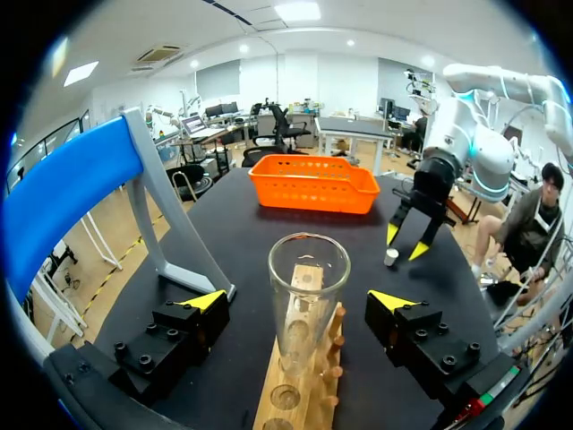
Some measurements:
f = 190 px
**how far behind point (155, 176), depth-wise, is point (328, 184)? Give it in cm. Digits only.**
23.4

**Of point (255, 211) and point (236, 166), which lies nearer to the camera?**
point (255, 211)

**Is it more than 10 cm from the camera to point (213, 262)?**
Yes

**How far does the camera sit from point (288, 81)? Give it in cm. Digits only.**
387.8

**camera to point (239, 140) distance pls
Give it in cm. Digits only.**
443.4

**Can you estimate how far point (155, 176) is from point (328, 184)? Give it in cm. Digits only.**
31.4

